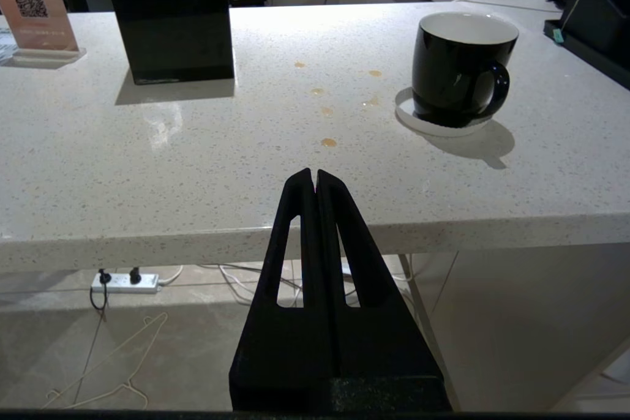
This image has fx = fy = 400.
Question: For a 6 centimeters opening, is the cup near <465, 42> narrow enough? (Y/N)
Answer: N

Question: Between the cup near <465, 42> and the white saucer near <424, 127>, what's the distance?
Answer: Somewhere around 9 centimeters.

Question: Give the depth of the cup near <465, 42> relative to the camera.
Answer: Looks like 38 centimeters.

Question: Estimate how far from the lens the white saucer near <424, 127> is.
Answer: Looks like 42 centimeters.

